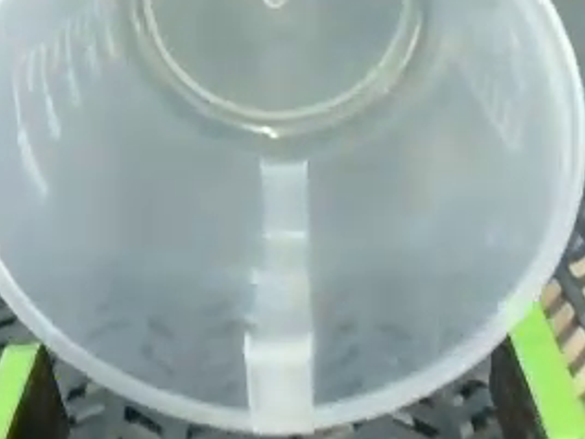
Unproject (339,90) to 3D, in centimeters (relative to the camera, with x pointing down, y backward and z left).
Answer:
(-3.6, -22.1, -1.4)

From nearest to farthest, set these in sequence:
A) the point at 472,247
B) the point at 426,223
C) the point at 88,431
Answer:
the point at 472,247 < the point at 426,223 < the point at 88,431

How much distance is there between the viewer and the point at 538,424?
0.370 feet

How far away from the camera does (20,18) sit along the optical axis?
11.4cm

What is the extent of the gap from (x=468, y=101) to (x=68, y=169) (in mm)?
86

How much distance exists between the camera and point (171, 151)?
0.663ft

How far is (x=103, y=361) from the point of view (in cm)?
13.0

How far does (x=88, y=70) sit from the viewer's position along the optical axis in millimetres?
175

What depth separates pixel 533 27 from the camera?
0.11 m

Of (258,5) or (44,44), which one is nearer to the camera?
(44,44)

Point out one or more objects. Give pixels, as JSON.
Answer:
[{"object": "beaker", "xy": [269, 110]}]

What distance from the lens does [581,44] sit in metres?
0.22

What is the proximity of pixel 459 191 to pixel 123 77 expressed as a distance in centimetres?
9.3

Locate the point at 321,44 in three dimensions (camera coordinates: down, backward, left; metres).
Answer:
(-0.048, -0.216, -0.009)

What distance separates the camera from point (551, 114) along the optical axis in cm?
11.6

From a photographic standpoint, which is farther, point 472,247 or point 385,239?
point 385,239

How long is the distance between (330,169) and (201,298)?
0.07 meters

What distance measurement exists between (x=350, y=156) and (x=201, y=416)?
9.8 centimetres
